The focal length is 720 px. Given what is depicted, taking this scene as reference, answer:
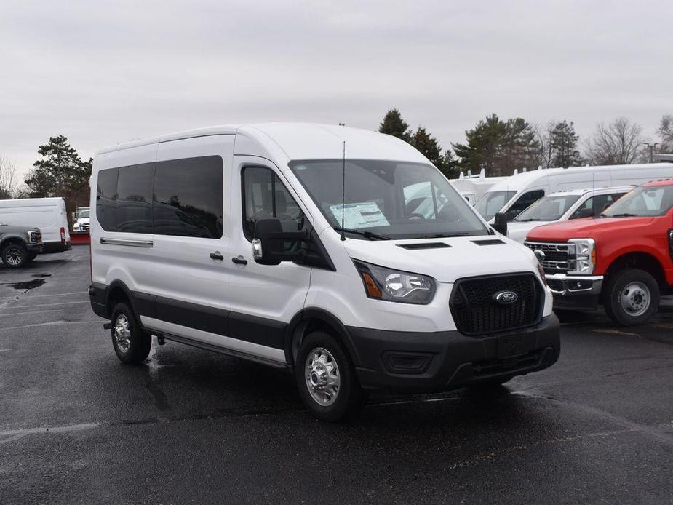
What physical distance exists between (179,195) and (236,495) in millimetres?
3587

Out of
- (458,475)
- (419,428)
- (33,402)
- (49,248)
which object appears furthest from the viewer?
(49,248)

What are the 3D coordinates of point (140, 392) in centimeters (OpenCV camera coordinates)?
(-188, 134, 684)

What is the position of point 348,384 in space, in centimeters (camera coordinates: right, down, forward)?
(9, 96, 523)

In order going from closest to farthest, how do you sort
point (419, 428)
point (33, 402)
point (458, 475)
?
point (458, 475) → point (419, 428) → point (33, 402)

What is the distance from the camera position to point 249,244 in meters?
6.08

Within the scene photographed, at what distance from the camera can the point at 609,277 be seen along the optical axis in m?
9.59

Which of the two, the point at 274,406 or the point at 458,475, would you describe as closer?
the point at 458,475

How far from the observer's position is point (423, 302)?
4957 mm

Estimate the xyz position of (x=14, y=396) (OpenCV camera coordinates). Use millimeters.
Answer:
(-3064, 1373, 6812)

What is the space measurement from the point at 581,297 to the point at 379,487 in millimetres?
5959

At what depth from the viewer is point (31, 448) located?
5.25 m

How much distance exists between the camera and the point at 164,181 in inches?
290

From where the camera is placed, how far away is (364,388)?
5.15 m

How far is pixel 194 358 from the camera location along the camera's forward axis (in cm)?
838

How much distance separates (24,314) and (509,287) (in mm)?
10279

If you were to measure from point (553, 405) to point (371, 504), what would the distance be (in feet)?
7.84

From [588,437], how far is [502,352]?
2.75 feet

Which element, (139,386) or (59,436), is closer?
(59,436)

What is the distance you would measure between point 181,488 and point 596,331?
6.55 metres

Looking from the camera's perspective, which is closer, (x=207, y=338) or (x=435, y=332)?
(x=435, y=332)

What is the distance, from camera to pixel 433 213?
6.06 metres

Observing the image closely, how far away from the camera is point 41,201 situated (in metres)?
26.4
